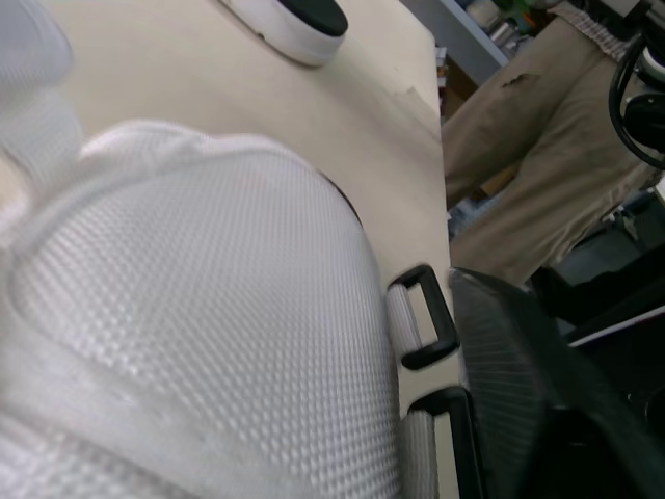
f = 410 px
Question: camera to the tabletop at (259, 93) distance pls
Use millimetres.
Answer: approximately 234 mm

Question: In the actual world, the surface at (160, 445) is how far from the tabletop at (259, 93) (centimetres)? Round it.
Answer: approximately 21 cm

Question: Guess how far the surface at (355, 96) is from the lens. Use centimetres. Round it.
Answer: approximately 31 cm

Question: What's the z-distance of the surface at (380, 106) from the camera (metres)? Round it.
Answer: approximately 0.33 m

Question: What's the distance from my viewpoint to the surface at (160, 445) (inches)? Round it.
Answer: approximately 3 in

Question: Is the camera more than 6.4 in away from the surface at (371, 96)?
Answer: yep

